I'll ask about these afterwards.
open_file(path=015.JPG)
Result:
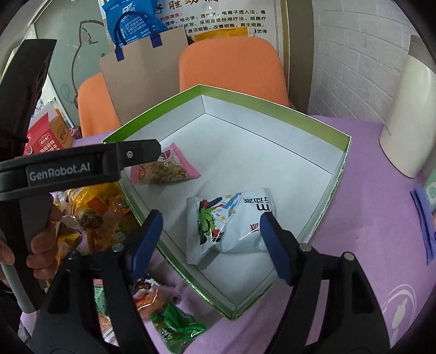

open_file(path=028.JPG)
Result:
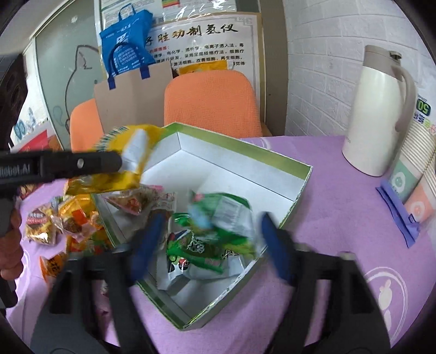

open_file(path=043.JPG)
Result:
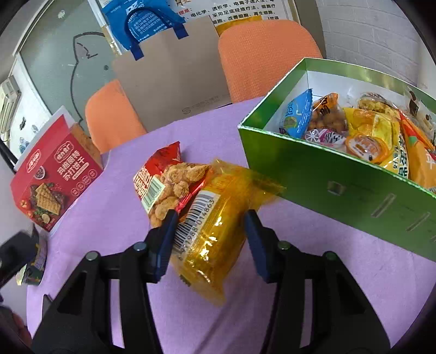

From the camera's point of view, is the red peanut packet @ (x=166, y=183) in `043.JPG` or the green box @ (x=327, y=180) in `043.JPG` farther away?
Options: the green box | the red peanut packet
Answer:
the red peanut packet
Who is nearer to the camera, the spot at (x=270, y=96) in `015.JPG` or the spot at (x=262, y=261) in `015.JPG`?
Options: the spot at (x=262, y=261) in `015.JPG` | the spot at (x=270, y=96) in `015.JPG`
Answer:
the spot at (x=262, y=261) in `015.JPG`
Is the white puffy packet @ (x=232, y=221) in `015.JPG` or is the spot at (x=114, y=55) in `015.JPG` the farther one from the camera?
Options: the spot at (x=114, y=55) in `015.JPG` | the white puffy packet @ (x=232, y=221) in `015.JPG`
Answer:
the spot at (x=114, y=55) in `015.JPG`
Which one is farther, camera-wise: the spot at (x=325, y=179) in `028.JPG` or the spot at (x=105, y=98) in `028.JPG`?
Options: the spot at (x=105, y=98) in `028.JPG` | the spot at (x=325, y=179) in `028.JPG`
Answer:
the spot at (x=105, y=98) in `028.JPG`
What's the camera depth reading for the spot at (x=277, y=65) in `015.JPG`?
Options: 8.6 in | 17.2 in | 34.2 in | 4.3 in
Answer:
17.2 in
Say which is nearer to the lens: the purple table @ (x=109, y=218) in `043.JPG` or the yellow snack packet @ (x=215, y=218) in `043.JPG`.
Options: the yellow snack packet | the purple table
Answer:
the yellow snack packet
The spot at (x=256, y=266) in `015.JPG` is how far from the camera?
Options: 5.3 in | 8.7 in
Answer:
5.3 in
